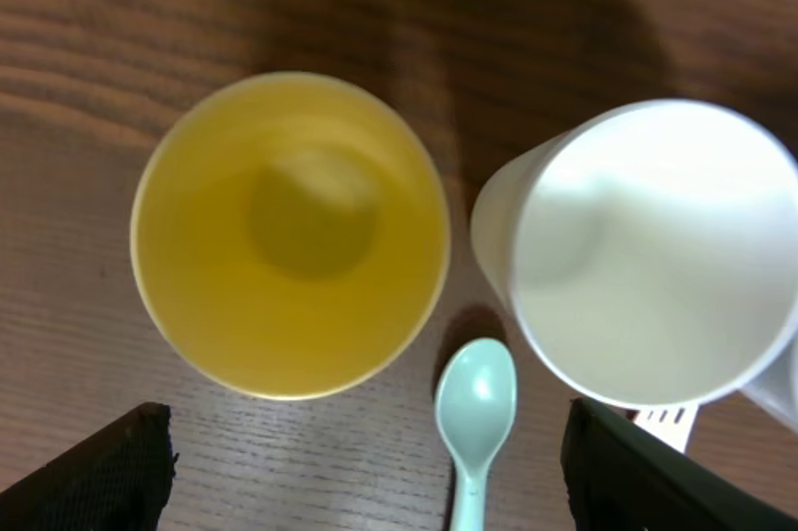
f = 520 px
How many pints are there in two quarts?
Four pints

How far should I advance the hand so its fingertips are level with the teal spoon @ 474,428? (Unit: cm) Roughly is fine. Return JSON.
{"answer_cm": 9}

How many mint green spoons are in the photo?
Just one

Teleop check: in the wrist view, should I jog up or down to line up with the teal spoon @ 474,428, and how far? (Unit: cm) Roughly is fine. Return JSON. Use signs: + is up.
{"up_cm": -9}

With respect to the gripper, is the cream cup @ 656,252 located on the left or on the right? Return JSON.
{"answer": "right"}

Is the yellow cup @ 291,232 less than 18cm from the gripper's fingertips? Return JSON.
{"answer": true}

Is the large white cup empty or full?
Empty

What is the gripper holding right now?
Nothing

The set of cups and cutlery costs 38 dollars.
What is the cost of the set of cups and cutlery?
The set costs 38 dollars.

